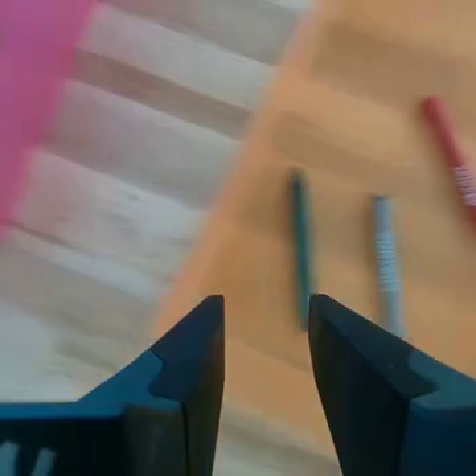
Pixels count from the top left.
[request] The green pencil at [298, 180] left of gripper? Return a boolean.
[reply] False
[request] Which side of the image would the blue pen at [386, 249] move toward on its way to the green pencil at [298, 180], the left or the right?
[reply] Left
